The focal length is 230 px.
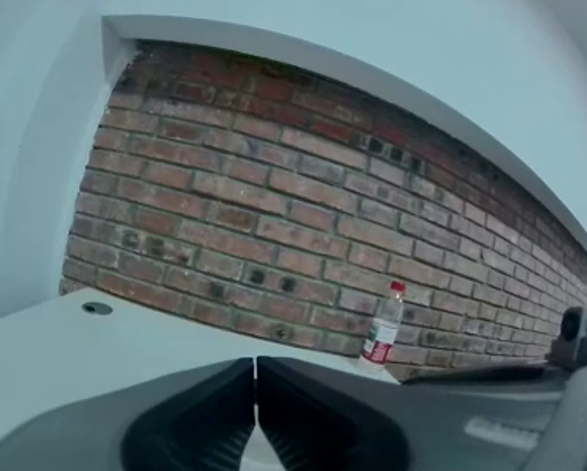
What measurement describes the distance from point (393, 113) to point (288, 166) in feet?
1.189

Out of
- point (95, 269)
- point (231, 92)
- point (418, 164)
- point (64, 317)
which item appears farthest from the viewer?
point (418, 164)

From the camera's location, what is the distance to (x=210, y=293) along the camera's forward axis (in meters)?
0.520

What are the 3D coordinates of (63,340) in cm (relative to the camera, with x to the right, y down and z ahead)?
(-35.2, 16.5, 23.7)

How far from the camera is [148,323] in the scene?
413 millimetres

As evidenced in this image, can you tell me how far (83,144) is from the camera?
0.428 metres

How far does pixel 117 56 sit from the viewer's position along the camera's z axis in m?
0.439

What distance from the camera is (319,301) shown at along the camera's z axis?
1.907 ft

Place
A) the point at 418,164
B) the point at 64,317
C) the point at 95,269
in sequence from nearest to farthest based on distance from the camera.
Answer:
the point at 64,317 < the point at 95,269 < the point at 418,164

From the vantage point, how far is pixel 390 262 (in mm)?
629

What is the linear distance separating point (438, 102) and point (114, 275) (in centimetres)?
90.2

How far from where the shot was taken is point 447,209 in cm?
68.1

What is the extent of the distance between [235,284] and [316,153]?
38.1cm

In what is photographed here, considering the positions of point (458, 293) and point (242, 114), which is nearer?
point (242, 114)

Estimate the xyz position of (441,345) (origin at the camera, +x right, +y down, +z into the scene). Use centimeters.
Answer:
(48.5, 33.8, 67.4)

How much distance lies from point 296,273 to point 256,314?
13.9 centimetres

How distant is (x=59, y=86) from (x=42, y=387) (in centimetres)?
57.3

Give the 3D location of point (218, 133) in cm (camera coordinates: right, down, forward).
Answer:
(-17.5, -25.4, 53.3)

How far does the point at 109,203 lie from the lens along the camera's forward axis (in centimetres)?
46.5

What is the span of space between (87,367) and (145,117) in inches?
22.41

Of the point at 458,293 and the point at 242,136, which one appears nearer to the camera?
the point at 242,136

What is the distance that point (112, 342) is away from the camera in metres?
0.301

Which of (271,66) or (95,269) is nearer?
(95,269)
